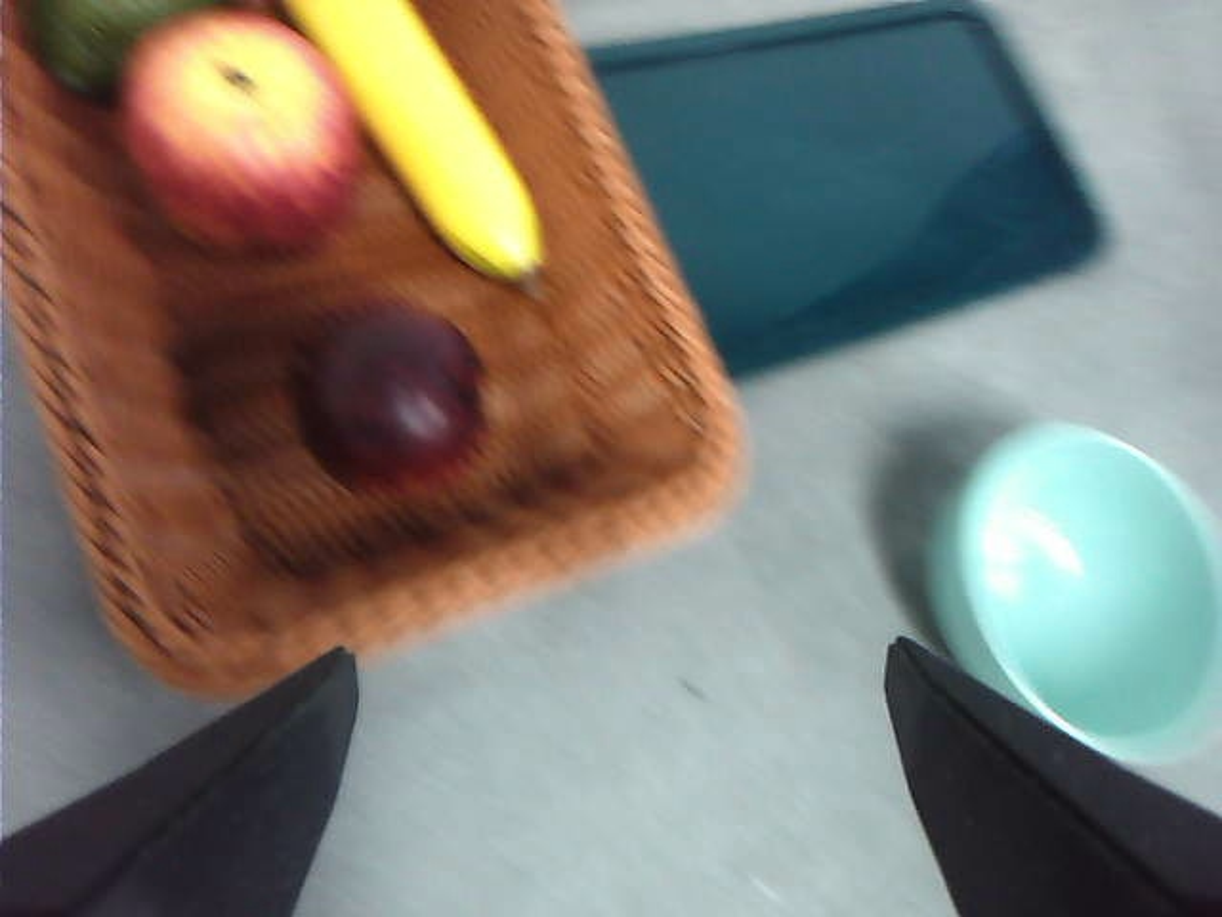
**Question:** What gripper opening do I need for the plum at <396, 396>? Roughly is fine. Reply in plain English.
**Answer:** The real-world width of the plum at <396, 396> is close to 57 mm.

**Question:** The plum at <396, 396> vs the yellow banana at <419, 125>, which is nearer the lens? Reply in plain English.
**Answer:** In the depth comparison of the plum at <396, 396> and the yellow banana at <419, 125>, the closer one is the plum.

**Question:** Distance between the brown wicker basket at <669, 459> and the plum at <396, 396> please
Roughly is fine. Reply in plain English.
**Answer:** The distance of the brown wicker basket at <669, 459> from the plum at <396, 396> is about 94 mm.

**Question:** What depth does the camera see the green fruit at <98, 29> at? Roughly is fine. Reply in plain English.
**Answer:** The picture puts the green fruit at <98, 29> at a depth of 275 mm.

